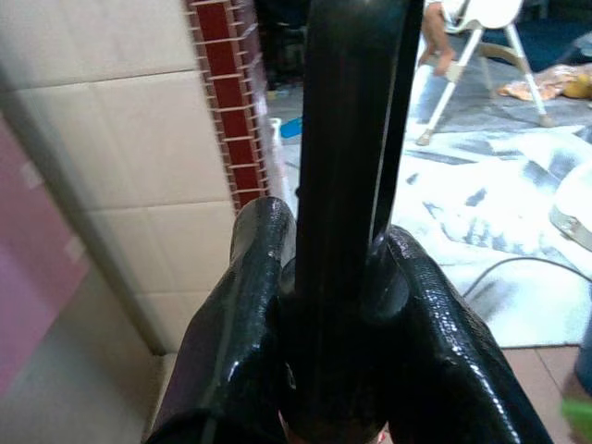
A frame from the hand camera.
Let me know the depth of the point at (246, 176). Roughly is fine. Tell me briefly.
Around 67 cm.
The point at (86, 87) is how far from the camera? Roughly is fine. Tell me briefly.
60 cm or so.
How far off is the point at (321, 399) from whoever took this picture? Roughly is fine. Tell me briefly.
About 6 cm from the camera.
Compare the depth of the point at (312, 407) and the point at (231, 107); which is closer to the camera? Tell me briefly.
The point at (312, 407), it seems.
Taking 120 cm as the threshold, is the point at (170, 291) beyond it from the camera?
no
How far does the point at (79, 289) lie from the point of view of this shot? Roughly is fine. Tell me briefly.
Roughly 66 cm.
